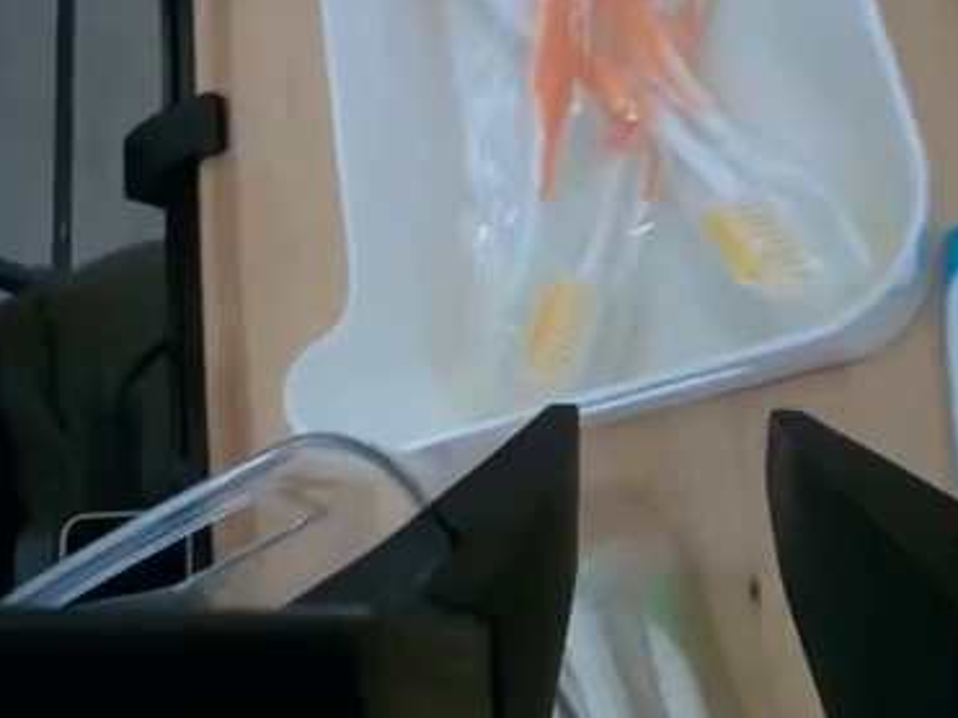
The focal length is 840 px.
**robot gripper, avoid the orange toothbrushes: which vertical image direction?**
down

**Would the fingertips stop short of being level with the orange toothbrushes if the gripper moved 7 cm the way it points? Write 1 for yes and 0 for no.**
1

